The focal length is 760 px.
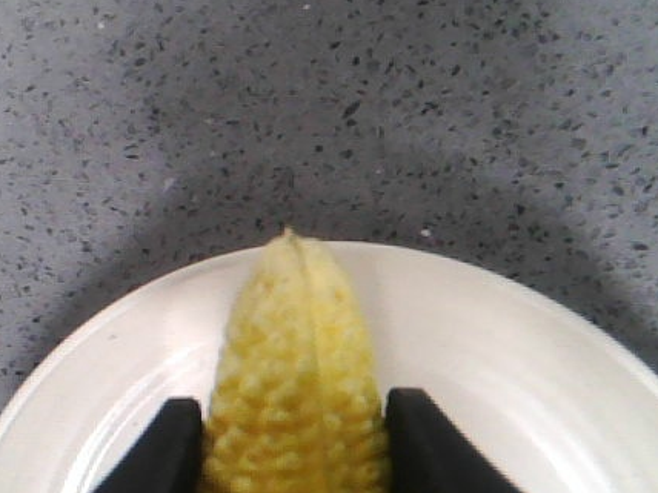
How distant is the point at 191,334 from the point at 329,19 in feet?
0.277

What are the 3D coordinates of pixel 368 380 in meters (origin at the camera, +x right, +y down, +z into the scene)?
(0.006, 0.019, 0.111)

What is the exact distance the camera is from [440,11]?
18.4 cm

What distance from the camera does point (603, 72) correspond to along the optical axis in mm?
180

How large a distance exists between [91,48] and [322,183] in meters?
0.073

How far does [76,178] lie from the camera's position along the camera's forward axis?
0.667 ft

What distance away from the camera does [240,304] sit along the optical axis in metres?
0.116

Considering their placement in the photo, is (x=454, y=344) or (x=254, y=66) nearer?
(x=454, y=344)

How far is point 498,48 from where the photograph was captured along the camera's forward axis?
183mm

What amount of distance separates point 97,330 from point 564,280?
11.1 cm

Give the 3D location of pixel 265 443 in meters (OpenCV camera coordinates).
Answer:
(-0.009, 0.026, 0.101)

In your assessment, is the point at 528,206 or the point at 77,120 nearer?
the point at 528,206

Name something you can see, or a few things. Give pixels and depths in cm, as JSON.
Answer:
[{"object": "white plate", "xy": [557, 380], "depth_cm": 17.0}]

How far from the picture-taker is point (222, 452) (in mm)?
104

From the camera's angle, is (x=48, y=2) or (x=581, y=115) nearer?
(x=581, y=115)

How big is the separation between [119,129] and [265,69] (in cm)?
4.3

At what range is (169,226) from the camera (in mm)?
198

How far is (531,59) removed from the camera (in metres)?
0.182
